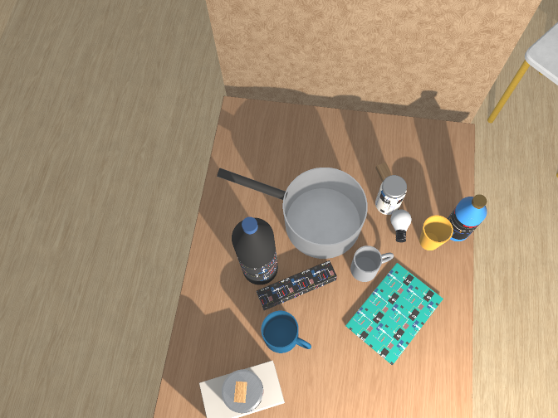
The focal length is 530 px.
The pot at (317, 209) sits 1.35 m from the camera.
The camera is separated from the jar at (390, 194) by 1.24 m.
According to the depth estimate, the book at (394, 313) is 1.24 m from the camera.
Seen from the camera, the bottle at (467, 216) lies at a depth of 1.19 m.
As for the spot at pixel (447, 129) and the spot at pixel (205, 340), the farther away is the spot at pixel (447, 129).
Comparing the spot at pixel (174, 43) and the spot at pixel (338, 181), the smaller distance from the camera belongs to the spot at pixel (338, 181).
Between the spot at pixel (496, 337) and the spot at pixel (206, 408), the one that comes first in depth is the spot at pixel (206, 408).
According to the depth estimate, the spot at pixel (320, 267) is 1.26 m from the camera.
